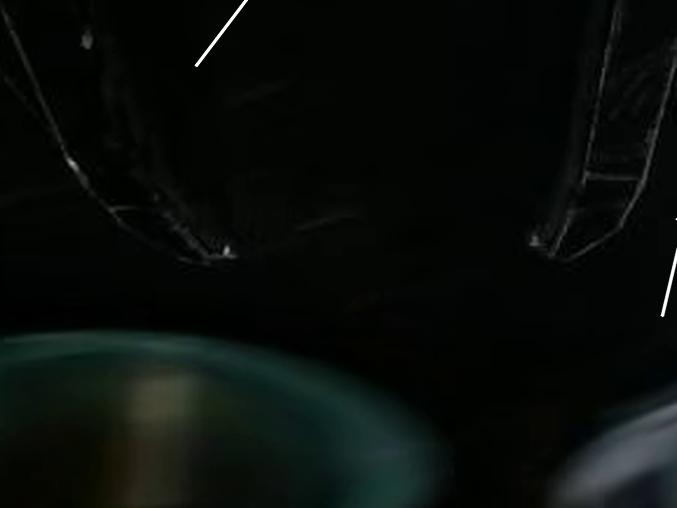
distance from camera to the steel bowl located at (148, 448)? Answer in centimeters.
33.2 cm
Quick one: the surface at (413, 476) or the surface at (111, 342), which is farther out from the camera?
The surface at (413, 476)
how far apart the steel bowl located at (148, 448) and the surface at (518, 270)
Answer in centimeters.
14.5 cm
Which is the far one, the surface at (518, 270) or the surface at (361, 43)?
The surface at (518, 270)
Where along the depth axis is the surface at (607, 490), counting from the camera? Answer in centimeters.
38.6 cm
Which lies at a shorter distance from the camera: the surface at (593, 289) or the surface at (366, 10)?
The surface at (366, 10)
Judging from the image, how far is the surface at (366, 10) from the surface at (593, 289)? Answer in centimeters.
12.6 cm
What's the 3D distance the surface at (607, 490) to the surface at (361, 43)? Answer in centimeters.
25.4 cm
